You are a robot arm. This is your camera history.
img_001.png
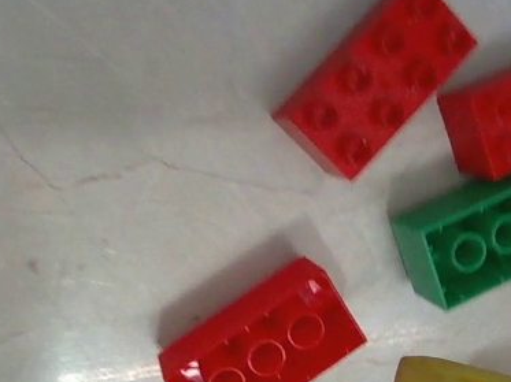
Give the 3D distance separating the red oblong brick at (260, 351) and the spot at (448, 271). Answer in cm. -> 7.3 centimetres
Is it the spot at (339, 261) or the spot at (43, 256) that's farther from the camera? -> the spot at (339, 261)
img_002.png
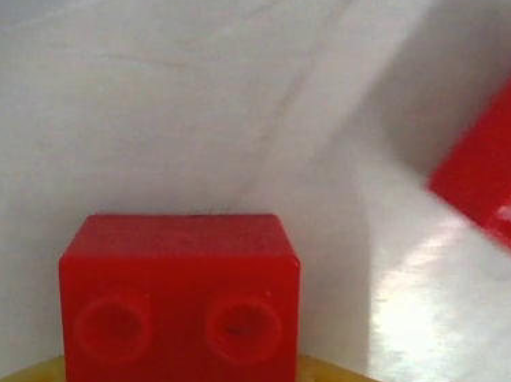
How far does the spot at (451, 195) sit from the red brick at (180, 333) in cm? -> 4.2 centimetres
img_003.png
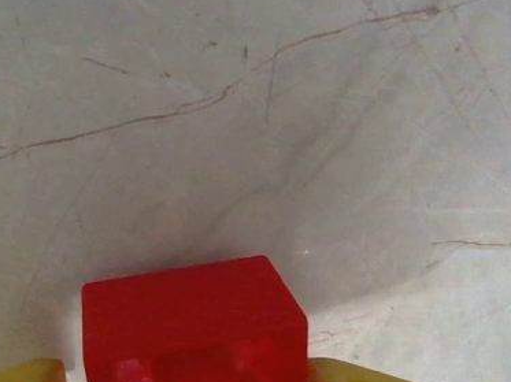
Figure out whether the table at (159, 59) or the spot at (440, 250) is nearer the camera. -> the table at (159, 59)
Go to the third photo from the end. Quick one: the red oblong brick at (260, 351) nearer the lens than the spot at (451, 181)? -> yes
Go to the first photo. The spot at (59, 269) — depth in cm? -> 17.9 centimetres
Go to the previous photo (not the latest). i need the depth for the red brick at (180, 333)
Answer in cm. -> 7.0 centimetres
